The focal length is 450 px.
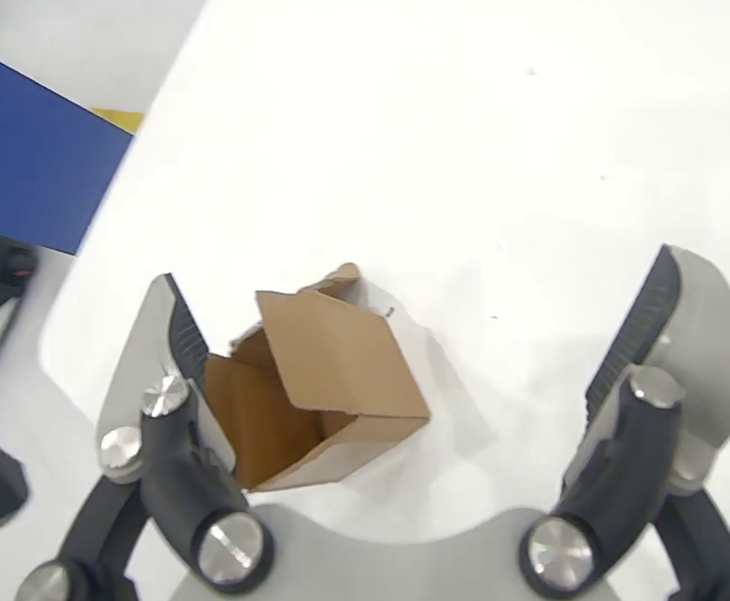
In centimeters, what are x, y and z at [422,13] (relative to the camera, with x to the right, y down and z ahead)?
(5.5, -25.7, 37.4)

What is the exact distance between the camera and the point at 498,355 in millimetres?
270

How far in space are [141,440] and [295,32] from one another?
50.0cm

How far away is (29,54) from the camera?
3.15m

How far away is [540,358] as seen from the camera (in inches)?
10.15

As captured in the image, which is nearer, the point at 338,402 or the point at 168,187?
the point at 338,402

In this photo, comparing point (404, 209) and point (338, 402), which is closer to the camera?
point (338, 402)

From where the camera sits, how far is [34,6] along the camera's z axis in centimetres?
346.1

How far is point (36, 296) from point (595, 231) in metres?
2.56

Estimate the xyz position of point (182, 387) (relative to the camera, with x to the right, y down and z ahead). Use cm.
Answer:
(-3.3, 1.6, 8.7)

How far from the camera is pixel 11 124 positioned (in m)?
1.08

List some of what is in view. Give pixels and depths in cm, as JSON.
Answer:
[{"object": "carton", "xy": [340, 373], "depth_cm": 23.6}]

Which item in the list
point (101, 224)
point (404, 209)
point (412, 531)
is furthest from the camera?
point (101, 224)

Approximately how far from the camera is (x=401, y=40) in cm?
38.0

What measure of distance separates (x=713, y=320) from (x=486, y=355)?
204 millimetres

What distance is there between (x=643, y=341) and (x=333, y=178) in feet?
1.07

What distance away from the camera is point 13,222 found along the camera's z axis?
1163 mm

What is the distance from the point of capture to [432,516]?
27.0cm
